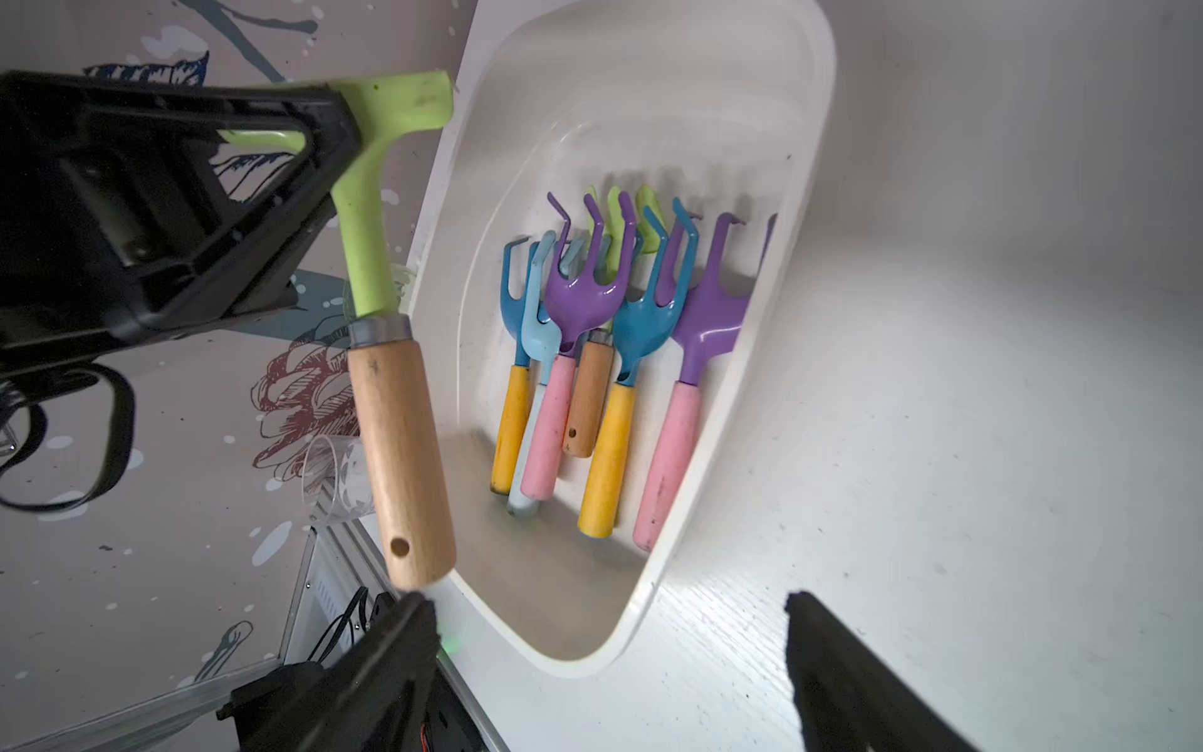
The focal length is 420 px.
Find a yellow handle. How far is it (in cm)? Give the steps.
Location: (603, 487)
Opposite edges: (593, 536), (626, 386)
Size in the image = √((626 - 593)² + (536 - 386)²) = 154 px
Actual size ≈ 9.8 cm
Distance from the camera = focal length · actual size / size in the image = 420 · 9.8 / 154 = 26.7 cm
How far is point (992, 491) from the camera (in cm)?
18.9
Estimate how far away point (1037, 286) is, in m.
0.186
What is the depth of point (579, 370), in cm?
30.6
